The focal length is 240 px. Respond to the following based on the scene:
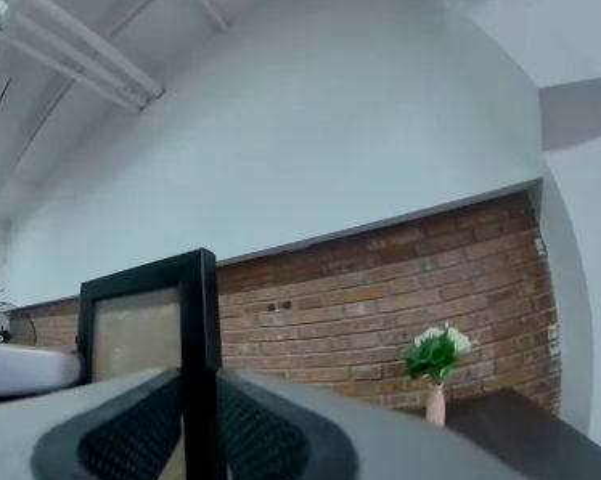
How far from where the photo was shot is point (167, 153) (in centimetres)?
127.1

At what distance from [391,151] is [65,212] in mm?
2560

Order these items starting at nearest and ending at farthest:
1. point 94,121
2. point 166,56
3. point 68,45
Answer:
point 68,45, point 166,56, point 94,121

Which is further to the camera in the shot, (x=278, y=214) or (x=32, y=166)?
(x=32, y=166)

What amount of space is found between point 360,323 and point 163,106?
1.770m

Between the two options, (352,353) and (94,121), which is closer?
(352,353)

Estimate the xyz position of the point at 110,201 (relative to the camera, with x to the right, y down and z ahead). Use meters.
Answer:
(-1.311, -0.305, 1.347)

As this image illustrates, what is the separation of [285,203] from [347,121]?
0.433 m

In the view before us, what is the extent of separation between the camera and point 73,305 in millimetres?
1415

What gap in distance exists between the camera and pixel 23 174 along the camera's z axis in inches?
65.74

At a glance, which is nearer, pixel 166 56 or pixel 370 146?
pixel 370 146

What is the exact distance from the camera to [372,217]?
0.905 m

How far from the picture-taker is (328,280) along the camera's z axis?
1024 mm

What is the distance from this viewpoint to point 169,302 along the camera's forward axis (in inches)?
4.29

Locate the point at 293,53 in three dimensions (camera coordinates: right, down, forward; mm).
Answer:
(34, -989, 1177)

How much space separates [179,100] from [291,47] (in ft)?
2.583

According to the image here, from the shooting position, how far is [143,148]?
53.39 inches

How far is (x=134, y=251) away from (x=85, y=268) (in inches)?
23.94

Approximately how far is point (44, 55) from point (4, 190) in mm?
2774

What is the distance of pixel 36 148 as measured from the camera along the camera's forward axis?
1.511 meters

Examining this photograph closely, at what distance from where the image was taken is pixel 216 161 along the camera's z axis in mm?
1148

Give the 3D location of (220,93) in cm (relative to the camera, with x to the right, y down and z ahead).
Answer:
(-39.9, -86.1, 125.3)

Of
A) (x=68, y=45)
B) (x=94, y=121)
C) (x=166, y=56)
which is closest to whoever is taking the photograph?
(x=68, y=45)
